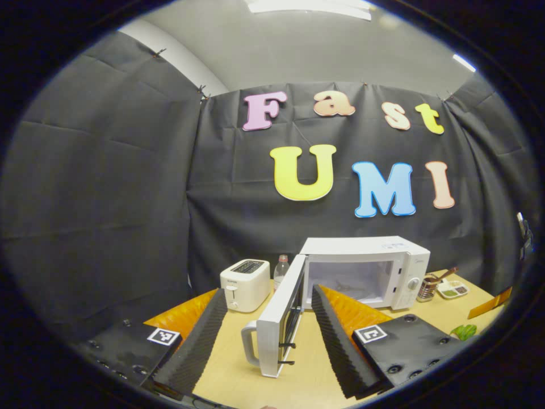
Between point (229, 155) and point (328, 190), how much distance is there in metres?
0.607

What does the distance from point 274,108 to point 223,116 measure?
0.348 meters

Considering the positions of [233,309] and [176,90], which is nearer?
[233,309]

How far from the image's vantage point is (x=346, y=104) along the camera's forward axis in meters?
0.917

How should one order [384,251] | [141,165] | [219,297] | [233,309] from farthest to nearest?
1. [141,165]
2. [233,309]
3. [384,251]
4. [219,297]

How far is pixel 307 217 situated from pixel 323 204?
114 mm

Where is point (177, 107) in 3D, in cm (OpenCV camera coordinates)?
(-59.5, -70.5, 88.7)

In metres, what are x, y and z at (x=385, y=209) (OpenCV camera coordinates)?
(0.586, 0.025, 0.815)

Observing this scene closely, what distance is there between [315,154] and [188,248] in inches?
38.23

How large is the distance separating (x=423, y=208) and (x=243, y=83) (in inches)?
115.65

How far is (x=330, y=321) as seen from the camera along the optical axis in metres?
0.081

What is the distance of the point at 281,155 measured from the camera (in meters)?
0.959

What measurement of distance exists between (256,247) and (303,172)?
0.512m

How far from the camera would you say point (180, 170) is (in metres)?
0.948

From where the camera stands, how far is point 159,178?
79.8 centimetres

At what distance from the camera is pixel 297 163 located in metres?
0.942

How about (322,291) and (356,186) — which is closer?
(322,291)

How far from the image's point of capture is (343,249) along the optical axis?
1.828 ft

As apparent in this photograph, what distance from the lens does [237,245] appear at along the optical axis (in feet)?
3.164

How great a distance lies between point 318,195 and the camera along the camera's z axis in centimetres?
88.3

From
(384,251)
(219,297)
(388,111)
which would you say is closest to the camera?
(219,297)

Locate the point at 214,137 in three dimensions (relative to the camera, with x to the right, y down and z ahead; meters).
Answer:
(-0.368, -0.489, 1.056)

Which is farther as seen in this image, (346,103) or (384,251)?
(346,103)
